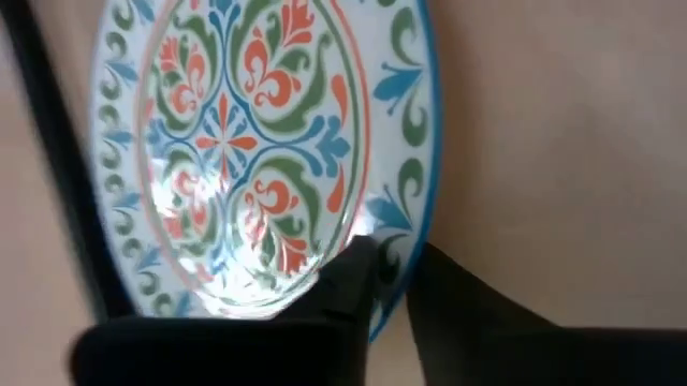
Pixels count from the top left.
the point at column 386, row 252 depth ... 104 mm
closest to lens, the point at column 162, row 226 or the point at column 509, row 82 ... the point at column 509, row 82
Distance (the point at column 409, row 205, the point at column 162, row 61) ... 142 mm
closer: the point at column 162, row 61 or the point at column 336, row 106 ... the point at column 336, row 106
